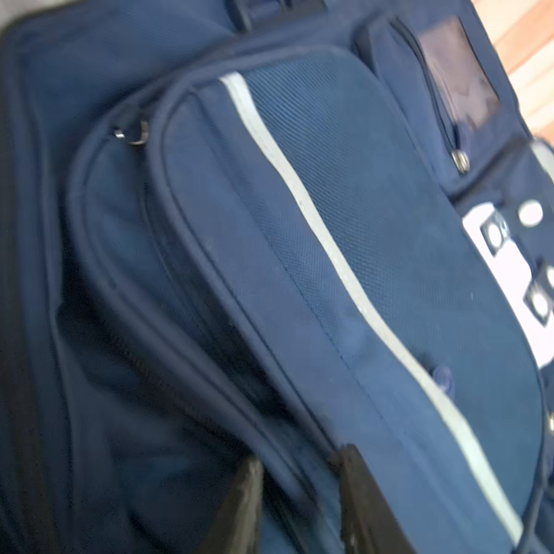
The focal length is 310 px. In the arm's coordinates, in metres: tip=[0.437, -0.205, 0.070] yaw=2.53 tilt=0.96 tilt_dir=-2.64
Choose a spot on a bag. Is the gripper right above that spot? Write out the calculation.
Bag: at (247, 233)
Where the gripper would land: (296, 463)
Offset right in the image ≈ -0.022 m
Offset up in the image ≈ 0.066 m
Image right, in the arm's axes = (cos(yaw), sin(yaw)) = (cos(2.53), sin(2.53)) = (-0.819, 0.574)
Image up, in the arm's axes = (-sin(yaw), cos(yaw)) = (-0.574, -0.819)
Move = offset right * image right + offset up * image up = -0.022 * (-0.819, 0.574) + 0.066 * (-0.574, -0.819) = (-0.020, -0.067) m
New position = tip + move = (0.437, -0.205) + (-0.020, -0.067) = (0.417, -0.272) m
Length of the move = sqrt((-0.020)^2 + (-0.067)^2) = 0.070 m
Lined up (within 0.02 m)? 0.070 >= 0.02, so no
